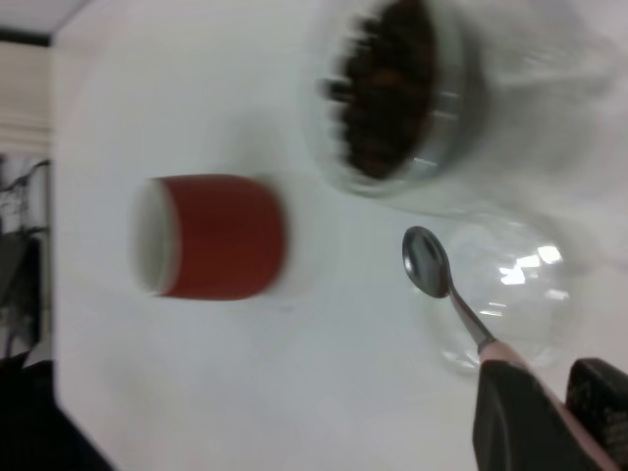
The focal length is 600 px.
Question: Is the lid at column 505, row 294 or the spoon at column 442, row 285 the nearer one?
Answer: the spoon

Question: Guess how far pixel column 368, row 271 is from the lens. Roughly is fine. Don't use digits.
Answer: three hundred sixty millimetres

Question: What's the camera-distance offset of pixel column 97, row 296 beyond pixel column 388, row 63? Roughly is fine. Don't use digits.
Answer: five hundred fifty-eight millimetres

Question: Guess how far pixel column 360, row 25 is from the lens. Roughly is fine. Don't use digits.
Answer: two hundred fifty-five millimetres

Question: Which is at less depth: pixel column 480, row 185 or pixel column 124, row 329?
Answer: pixel column 480, row 185

Question: Is distance camera to pixel column 202, row 141 smaller than 410 millimetres?
Answer: nope

